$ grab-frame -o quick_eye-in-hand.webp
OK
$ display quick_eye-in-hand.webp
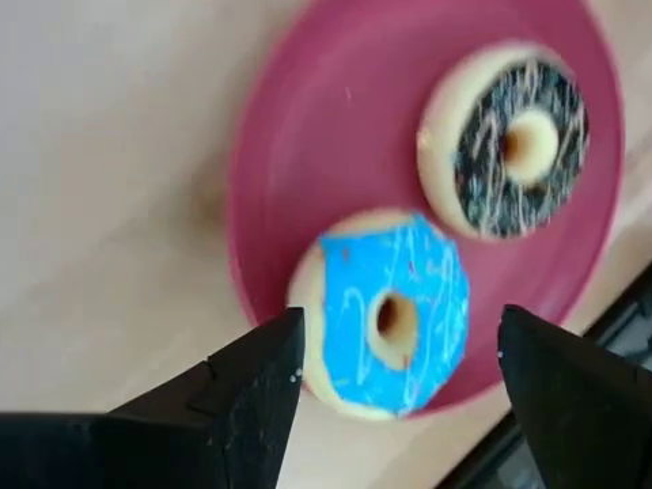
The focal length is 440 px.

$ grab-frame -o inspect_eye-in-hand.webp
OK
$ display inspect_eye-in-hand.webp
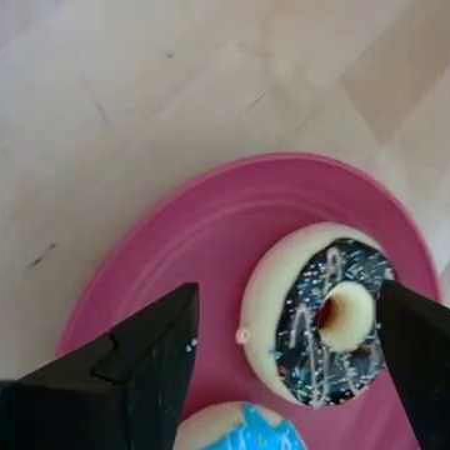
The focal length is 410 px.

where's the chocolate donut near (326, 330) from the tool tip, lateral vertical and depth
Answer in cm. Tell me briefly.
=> 2.9cm to the right, 4.8cm down and 5.6cm forward from the fingertips.
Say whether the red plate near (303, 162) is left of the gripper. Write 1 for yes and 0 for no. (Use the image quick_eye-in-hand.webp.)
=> 1
